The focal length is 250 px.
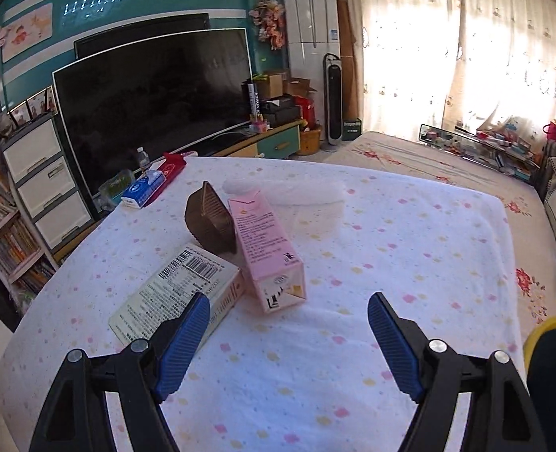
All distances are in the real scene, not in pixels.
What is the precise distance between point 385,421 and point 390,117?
2755 mm

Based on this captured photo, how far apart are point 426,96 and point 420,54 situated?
1.513ft

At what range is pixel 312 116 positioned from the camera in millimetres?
2160

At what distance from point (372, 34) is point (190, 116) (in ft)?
6.65

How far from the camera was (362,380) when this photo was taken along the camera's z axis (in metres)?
0.14

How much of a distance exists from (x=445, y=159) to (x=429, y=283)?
77.64 inches

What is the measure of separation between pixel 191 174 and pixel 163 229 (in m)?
0.14

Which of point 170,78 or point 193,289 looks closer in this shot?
point 193,289

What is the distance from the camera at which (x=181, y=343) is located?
7.9 cm

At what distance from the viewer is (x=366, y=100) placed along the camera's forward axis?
7.619 feet

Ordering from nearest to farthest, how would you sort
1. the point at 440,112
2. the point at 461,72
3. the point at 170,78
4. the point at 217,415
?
the point at 217,415, the point at 170,78, the point at 461,72, the point at 440,112

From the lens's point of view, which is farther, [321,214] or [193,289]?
[321,214]

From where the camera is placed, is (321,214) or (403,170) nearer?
(321,214)

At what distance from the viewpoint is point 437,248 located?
9.01 inches

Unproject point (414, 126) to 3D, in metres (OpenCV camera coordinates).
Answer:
(1.415, -1.057, 2.147)

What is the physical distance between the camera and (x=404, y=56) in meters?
1.80

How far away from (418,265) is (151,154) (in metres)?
1.66

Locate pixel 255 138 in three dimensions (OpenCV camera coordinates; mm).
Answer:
(-166, -630, 1699)

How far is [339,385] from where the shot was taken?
14.4 centimetres

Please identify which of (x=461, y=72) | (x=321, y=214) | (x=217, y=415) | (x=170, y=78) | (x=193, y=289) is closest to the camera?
(x=217, y=415)

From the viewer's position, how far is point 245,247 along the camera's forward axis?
0.20m

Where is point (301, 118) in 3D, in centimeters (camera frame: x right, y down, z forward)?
(20.5, -96.4, 204.8)

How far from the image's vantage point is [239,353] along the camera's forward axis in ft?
0.57
